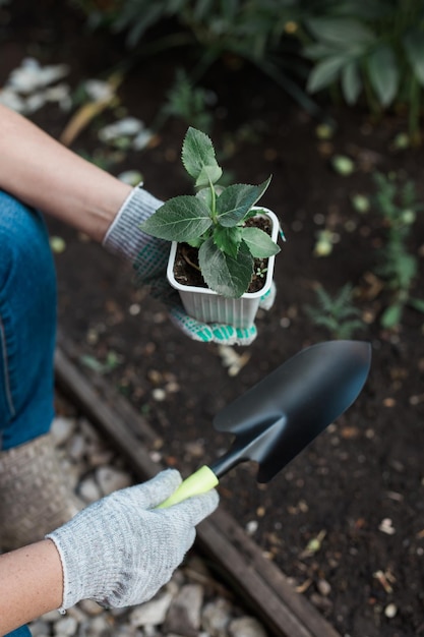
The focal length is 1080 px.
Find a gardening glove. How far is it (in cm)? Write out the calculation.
Pixel: (156, 270)
Opposite edges: (117, 215), (231, 343)
Span in the image = √((231 - 117)² + (343 - 215)²) = 171 px
Physical span ≈ 17.1 cm
Distance from the camera = focal length · physical span / span in the image = 1080 · 17.1 / 171 = 108.0 cm
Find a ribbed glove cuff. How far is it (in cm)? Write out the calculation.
Pixel: (130, 224)
Opposite edges: (118, 253), (146, 190)
Span in the image = √((146 - 118)² + (253 - 190)²) = 69 px
Physical span ≈ 6.9 cm
Distance from the camera = focal length · physical span / span in the image = 1080 · 6.9 / 69 = 108.0 cm
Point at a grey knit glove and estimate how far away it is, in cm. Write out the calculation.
Pixel: (127, 542)
Opposite edges: (64, 585), (215, 491)
Span in the image = √((215 - 64)² + (585 - 491)²) = 178 px
Physical span ≈ 16.3 cm
Distance from the camera = focal length · physical span / span in the image = 1080 · 16.3 / 178 = 98.9 cm
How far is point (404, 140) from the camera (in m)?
1.569
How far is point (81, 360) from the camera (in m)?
1.392
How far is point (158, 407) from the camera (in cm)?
136.2
